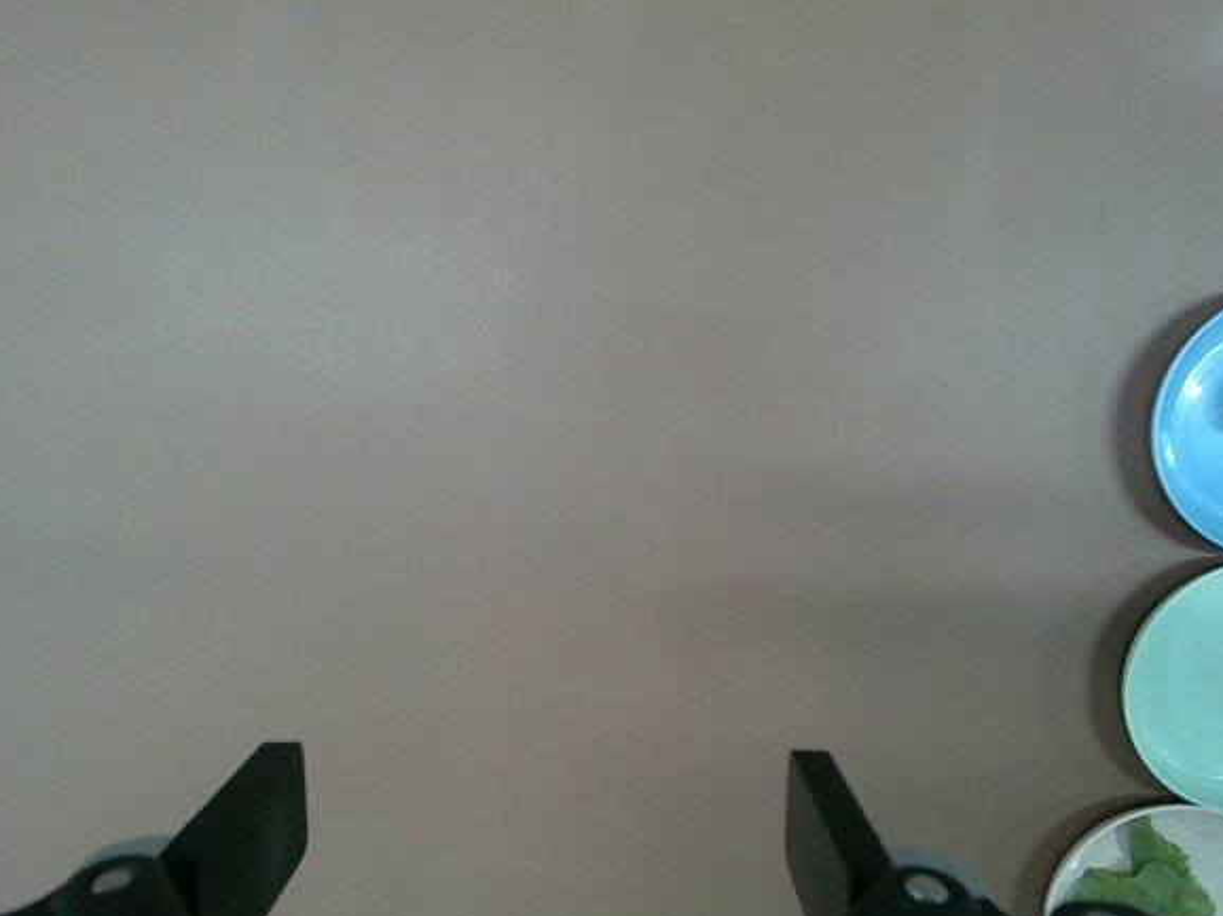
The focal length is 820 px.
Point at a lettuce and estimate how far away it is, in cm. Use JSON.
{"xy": [1154, 889], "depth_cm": 63.0}
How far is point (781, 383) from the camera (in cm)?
60.8
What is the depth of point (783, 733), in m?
0.638
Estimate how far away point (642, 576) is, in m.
0.625
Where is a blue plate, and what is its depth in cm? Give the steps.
Position in the image: (1211, 441)
Edge pixels: (1209, 320), (1209, 540)
Apparent size = 540 - 320 = 220 px
True size ≈ 15.9 cm
Distance from the camera = focal length × true size / apparent size = 820 × 15.9 / 220 = 59.3 cm
